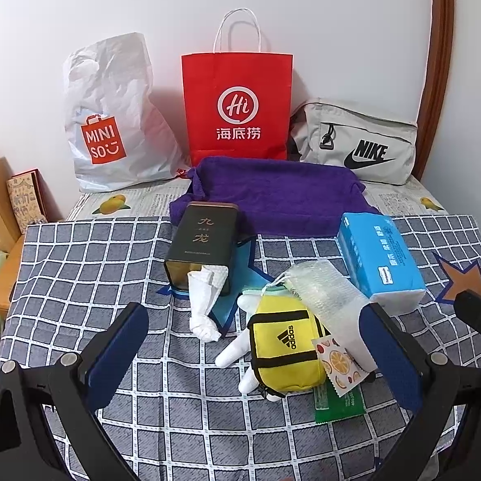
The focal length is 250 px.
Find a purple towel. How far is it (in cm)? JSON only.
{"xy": [287, 198], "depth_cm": 48.8}
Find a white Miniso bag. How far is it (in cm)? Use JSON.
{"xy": [123, 143], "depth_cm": 41.7}
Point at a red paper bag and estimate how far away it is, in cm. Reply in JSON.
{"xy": [237, 96], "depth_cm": 47.2}
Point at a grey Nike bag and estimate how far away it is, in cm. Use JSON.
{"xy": [371, 143], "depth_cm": 53.0}
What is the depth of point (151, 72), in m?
0.404
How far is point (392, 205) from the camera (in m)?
0.509
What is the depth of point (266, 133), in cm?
53.0
